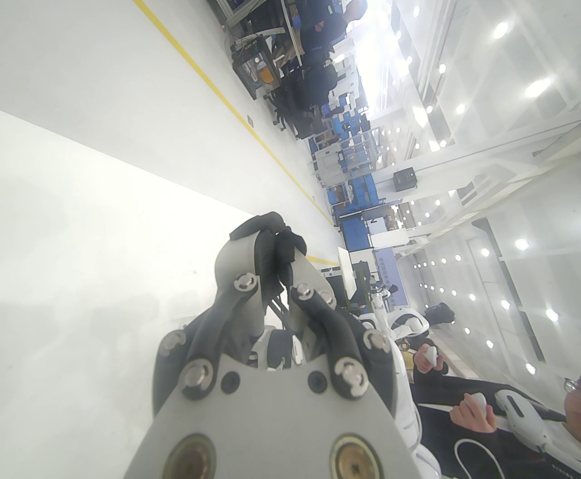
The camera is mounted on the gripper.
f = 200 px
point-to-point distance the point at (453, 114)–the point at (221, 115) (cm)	752
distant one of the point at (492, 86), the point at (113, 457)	point at (492, 86)
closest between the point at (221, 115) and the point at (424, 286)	point at (221, 115)
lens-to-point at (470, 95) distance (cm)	547
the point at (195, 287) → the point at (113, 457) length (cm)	23
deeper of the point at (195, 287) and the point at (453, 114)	point at (453, 114)
